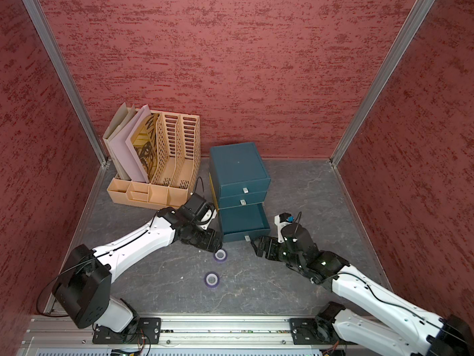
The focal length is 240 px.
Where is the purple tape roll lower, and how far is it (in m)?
(211, 279), 0.857 m
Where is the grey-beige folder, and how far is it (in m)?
(123, 117), 0.947 m
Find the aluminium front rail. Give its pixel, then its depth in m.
(185, 341), 0.748 m
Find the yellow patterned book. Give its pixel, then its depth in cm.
(145, 139), 99.1 cm
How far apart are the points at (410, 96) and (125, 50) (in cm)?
99.5
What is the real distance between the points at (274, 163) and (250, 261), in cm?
54.6
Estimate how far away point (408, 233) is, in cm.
82.0
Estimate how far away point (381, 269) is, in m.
0.94
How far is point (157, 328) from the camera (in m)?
0.76
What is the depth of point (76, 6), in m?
0.76
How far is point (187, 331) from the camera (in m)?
0.77
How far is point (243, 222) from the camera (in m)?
1.00
